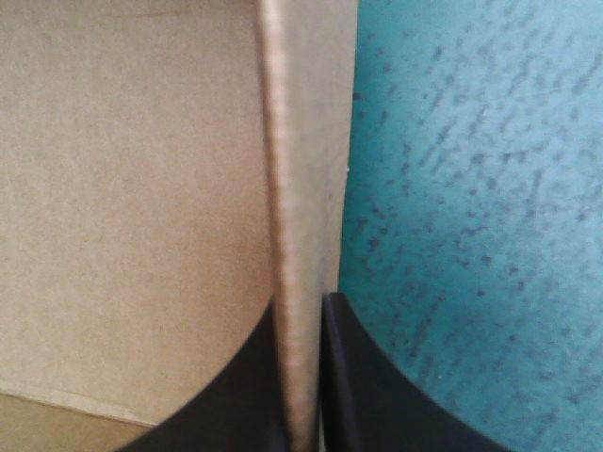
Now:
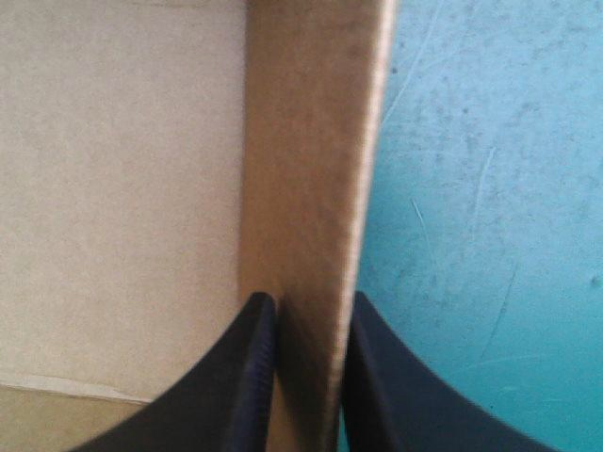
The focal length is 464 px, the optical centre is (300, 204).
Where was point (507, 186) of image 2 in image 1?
out of view
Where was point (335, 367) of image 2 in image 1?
moved
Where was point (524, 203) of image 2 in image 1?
out of view
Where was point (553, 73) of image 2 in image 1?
out of view
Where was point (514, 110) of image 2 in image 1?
out of view
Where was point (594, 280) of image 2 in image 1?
out of view
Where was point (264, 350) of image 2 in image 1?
on the gripper
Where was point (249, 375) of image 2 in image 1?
on the gripper
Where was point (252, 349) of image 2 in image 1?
on the gripper
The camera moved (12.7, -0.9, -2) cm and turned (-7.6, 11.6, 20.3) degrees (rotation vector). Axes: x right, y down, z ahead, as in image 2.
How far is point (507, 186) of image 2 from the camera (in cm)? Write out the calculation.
In image 1: out of view, so can't triangulate
Estimated depth ~ 18.4 cm
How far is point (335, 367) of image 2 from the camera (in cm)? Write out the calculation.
In image 1: it moved, so can't triangulate
Estimated depth ~ 9.7 cm
